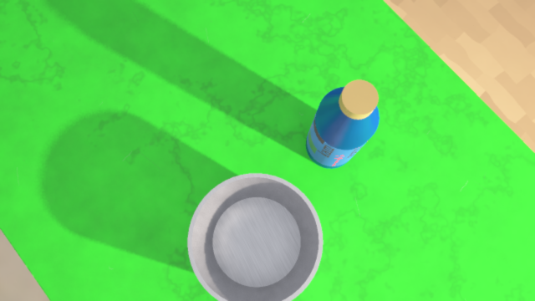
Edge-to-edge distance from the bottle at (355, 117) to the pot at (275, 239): 48 mm
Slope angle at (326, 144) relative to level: 90°
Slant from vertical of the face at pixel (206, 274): 9°
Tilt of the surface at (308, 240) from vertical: 10°
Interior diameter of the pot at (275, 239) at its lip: 123 mm
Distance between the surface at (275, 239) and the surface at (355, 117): 194 mm
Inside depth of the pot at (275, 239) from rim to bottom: 71 mm
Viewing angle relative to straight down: 13°
